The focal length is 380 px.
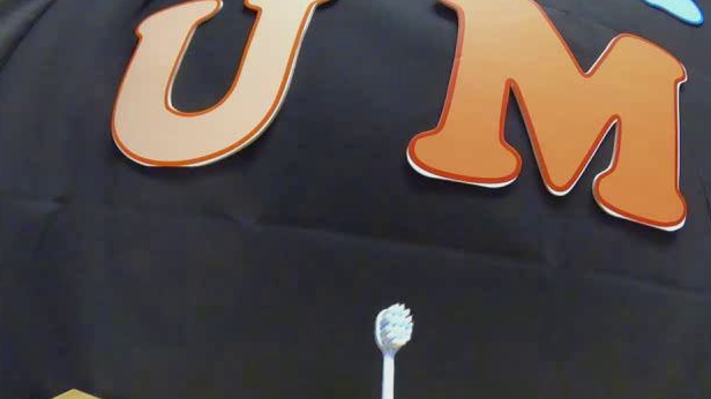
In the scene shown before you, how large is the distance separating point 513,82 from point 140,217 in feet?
1.588

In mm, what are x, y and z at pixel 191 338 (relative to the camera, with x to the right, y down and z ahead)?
(-211, 183, 398)

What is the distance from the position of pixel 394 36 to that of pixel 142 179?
363 mm

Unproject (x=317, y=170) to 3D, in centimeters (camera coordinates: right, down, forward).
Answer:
(-4.1, -3.8, 40.4)

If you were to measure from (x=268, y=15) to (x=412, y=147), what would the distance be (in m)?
0.282

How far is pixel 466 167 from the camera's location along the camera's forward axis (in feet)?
1.282

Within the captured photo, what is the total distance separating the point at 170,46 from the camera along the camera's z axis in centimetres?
43.6

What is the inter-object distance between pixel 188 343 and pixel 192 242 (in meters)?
0.144

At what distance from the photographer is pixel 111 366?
0.401m

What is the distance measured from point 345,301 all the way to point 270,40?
0.373m

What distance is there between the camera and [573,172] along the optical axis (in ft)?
1.244

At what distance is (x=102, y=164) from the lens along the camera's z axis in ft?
1.396

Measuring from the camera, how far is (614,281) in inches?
14.80

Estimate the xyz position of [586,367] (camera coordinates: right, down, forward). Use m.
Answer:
(0.305, 0.233, 0.365)

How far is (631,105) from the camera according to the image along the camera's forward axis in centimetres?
37.9

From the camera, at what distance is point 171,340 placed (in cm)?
39.9

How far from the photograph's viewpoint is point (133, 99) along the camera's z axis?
431 mm

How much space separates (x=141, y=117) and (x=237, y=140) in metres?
0.159
